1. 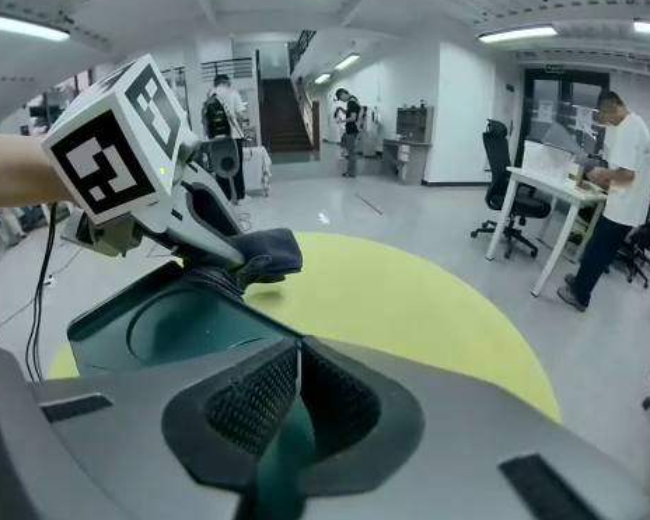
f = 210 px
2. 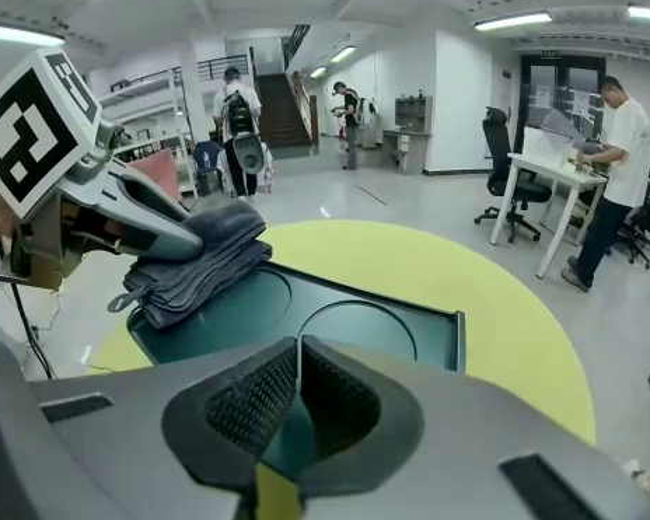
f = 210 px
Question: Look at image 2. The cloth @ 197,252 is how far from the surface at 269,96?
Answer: About 674 cm apart.

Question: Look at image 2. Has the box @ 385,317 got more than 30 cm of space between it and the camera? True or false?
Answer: False

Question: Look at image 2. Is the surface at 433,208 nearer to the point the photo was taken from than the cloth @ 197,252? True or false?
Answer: False

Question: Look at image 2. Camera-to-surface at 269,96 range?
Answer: Approximately 488 cm.

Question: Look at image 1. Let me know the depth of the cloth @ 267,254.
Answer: I'd estimate 22 cm.

